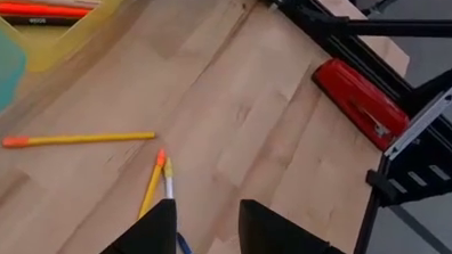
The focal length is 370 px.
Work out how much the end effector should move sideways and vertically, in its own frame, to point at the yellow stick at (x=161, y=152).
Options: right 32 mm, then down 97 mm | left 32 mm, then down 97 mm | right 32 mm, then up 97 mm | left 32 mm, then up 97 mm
left 32 mm, then down 97 mm
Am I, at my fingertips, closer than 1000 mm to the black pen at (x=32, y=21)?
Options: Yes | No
Yes
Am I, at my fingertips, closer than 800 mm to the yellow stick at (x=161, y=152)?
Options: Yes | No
Yes
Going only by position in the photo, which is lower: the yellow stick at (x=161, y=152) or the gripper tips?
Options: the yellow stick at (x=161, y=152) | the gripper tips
the gripper tips
